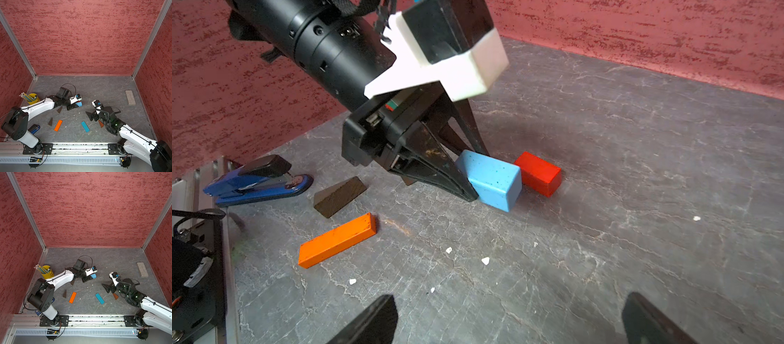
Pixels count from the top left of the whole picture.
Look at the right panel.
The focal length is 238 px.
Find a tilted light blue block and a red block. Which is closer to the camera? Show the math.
Tilted light blue block: pixel (493, 181), depth: about 19.3 cm
Red block: pixel (537, 173), depth: about 30.4 cm
Comparison: 19.3 < 30.4
Answer: tilted light blue block
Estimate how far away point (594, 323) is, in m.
0.218
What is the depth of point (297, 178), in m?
0.401
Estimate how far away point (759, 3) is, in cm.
34.5
